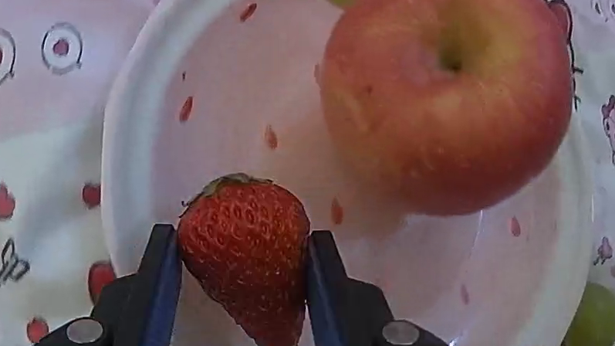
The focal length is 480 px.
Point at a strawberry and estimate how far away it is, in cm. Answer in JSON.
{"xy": [247, 254], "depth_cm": 10.5}
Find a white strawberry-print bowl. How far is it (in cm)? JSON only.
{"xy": [145, 90], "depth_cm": 14.6}
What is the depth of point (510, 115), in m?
0.105
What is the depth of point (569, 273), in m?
0.159
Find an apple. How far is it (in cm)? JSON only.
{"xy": [447, 79], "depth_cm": 11.4}
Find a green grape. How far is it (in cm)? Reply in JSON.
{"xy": [594, 318], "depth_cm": 14.9}
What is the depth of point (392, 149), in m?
0.120
